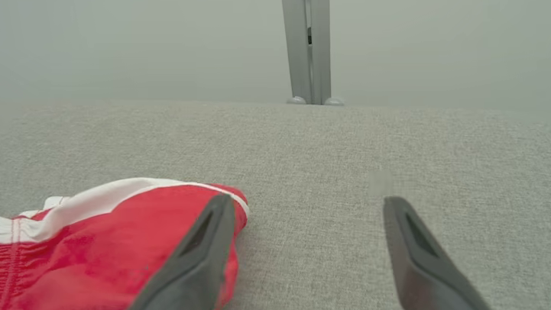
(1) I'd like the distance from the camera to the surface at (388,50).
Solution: 62.4 cm.
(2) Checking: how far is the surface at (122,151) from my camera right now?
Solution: 34.2 cm.
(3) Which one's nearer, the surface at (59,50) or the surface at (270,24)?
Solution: The surface at (270,24).
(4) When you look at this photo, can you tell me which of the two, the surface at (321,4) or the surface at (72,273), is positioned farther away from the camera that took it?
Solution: The surface at (321,4).
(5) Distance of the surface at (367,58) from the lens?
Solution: 64.0 cm.
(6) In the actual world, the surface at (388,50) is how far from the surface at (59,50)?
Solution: 64.9 cm.
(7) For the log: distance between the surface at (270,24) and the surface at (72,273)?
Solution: 56.1 cm.
